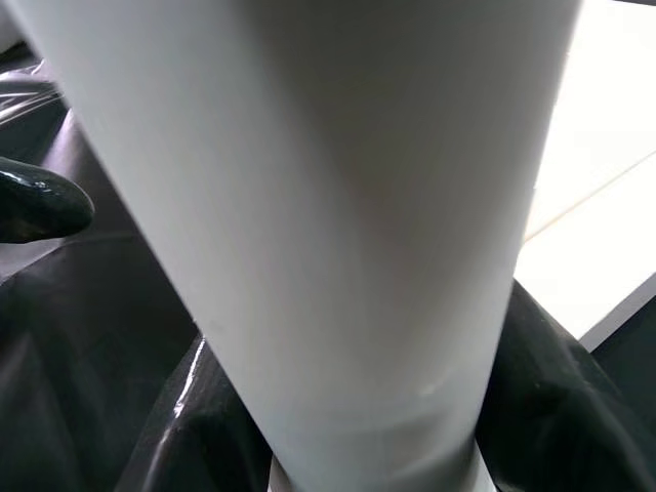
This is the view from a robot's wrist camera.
**Question:** Point x=46, y=219 and point x=408, y=34: which is further from the camera?
**Answer:** Point x=46, y=219.

**Question:** How far into the scene is the leg at x=309, y=206, counting from the camera? Round it.
**Answer:** 5 cm.

**Question:** Which sits closer to the camera, point x=274, y=473 or point x=260, y=16, in this frame?
**Answer:** Point x=260, y=16.

**Question:** please estimate depth for point x=479, y=64
Round it.
**Answer:** 4 cm.

**Question:** What is the distance between the camera and point x=374, y=114? Round it.
**Answer:** 4 cm.

